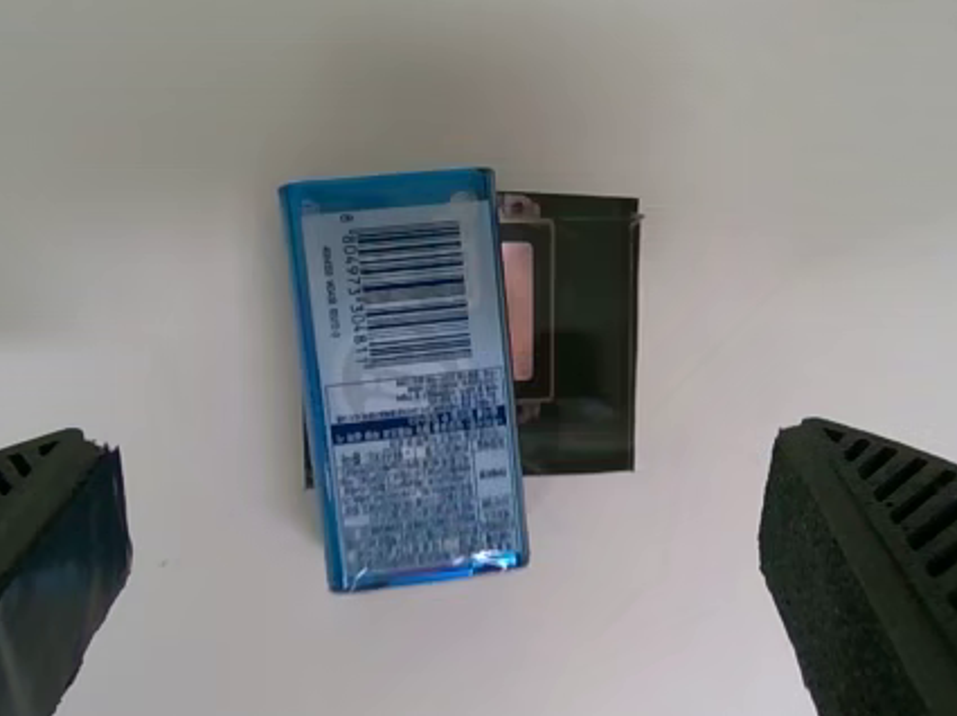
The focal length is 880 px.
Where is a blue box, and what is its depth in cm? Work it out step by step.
Position in the image: (415, 388)
Edge pixels: (385, 176), (433, 581)
Size in the image = sqrt((433 - 385)^2 + (581 - 176)^2) = 408 px
Actual size: about 7.5 cm
Depth = focal length * actual size / size in the image = 880 * 7.5 / 408 = 16.2 cm
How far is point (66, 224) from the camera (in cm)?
16.5
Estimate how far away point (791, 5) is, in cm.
18.4
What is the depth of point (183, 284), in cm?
17.0
